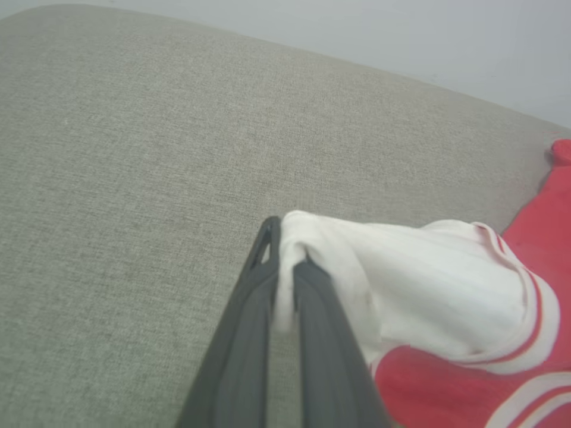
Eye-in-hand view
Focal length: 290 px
Q: Camera distance of the point at (487, 178)?
A: 257 millimeters.
Q: Tell me which of the point at (14, 273) and the point at (439, 167) is more distant from the lens.
A: The point at (439, 167).
Q: what is distance of the point at (89, 258) to the camera
A: 157 millimeters.
Q: What's the straight distance from the point at (89, 258) over to the point at (439, 167)?
A: 268 millimeters.
Q: Estimate, in the real 3D scene, the distance from the point at (14, 273) to the point at (441, 111).
A: 394 millimeters.
Q: How far is the point at (441, 111) from me, looking through this camera?
A: 324 millimeters.
